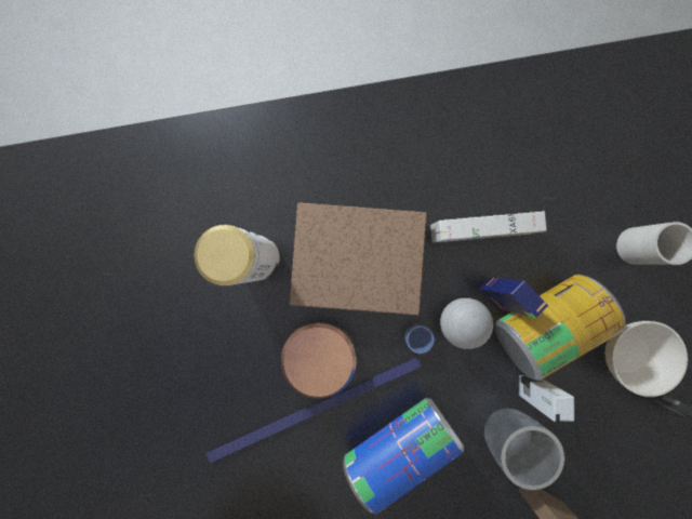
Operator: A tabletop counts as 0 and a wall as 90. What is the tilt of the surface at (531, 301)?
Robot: 0°.
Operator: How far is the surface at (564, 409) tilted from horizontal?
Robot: 0°.
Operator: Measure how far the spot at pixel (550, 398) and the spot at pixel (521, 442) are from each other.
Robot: 10 cm.
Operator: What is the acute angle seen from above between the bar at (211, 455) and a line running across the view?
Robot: 24°.
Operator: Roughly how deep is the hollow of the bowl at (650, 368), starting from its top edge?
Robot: 3 cm.
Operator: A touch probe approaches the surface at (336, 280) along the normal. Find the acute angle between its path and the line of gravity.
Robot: 0°.
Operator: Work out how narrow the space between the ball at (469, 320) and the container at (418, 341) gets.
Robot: 1 cm.
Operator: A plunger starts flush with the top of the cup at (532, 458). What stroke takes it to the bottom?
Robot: 6 cm.
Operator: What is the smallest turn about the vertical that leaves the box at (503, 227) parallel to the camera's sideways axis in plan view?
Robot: 5°.
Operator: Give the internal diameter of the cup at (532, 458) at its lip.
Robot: 6 cm.
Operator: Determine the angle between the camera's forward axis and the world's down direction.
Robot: 1°.
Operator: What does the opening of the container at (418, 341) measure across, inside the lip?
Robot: 3 cm.
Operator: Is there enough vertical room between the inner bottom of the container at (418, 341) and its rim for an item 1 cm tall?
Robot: Yes.
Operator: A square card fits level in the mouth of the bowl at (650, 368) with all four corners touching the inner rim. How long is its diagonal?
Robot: 8 cm.
